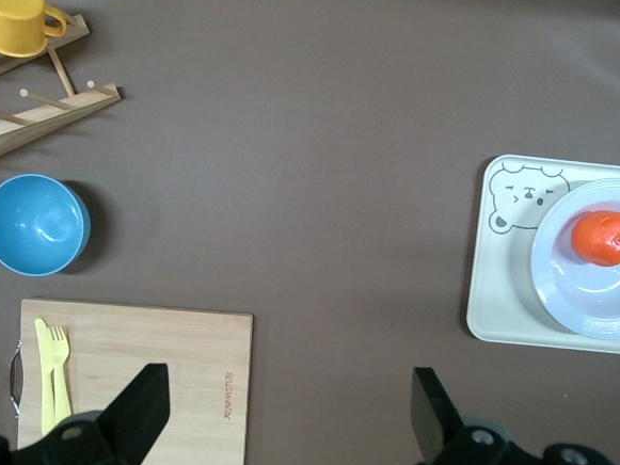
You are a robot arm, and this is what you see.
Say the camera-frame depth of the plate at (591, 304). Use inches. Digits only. 23.1
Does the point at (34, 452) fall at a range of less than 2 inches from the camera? No
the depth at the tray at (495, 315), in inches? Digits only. 23.2
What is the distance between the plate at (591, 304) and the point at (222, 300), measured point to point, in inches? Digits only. 21.1
